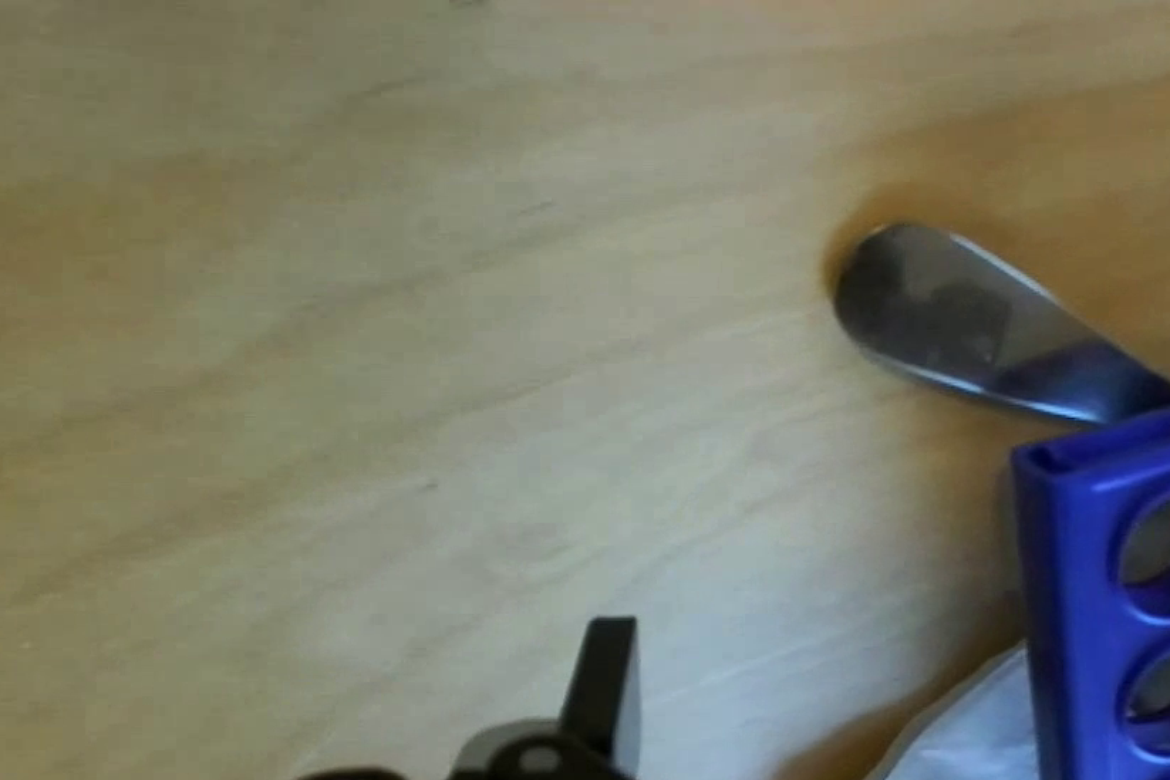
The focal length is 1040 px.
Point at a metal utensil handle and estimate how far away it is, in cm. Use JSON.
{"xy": [978, 320], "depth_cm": 19.1}
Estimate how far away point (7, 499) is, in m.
0.184
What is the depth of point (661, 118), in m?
0.168
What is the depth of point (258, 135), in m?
0.160
